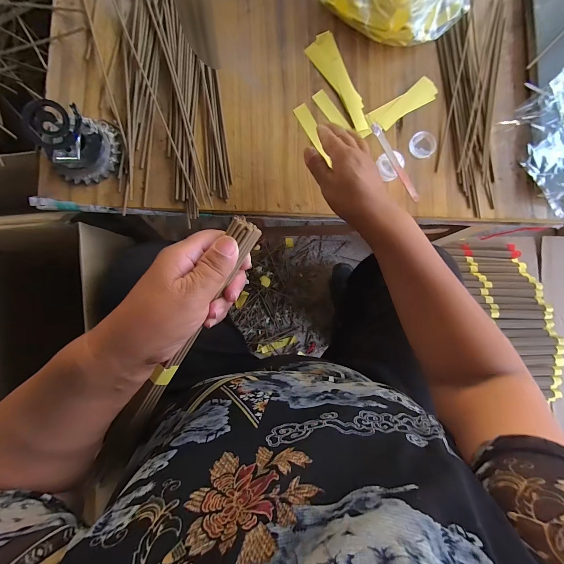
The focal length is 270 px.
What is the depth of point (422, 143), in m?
0.399
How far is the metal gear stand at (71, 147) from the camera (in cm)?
33.3
